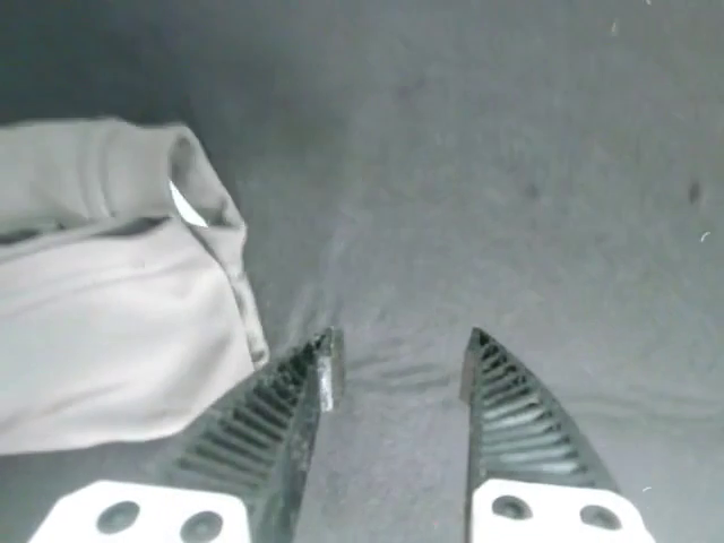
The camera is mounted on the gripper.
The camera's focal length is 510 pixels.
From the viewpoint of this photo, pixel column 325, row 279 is twenty centimetres away.
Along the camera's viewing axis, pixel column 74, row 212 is eighteen centimetres out.
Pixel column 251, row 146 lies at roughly nineteen centimetres from the camera.
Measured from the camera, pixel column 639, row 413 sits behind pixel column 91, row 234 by five centimetres.
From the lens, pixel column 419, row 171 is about twenty centimetres away.
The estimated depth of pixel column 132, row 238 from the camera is eighteen centimetres.
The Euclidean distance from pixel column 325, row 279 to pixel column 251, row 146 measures six centimetres.
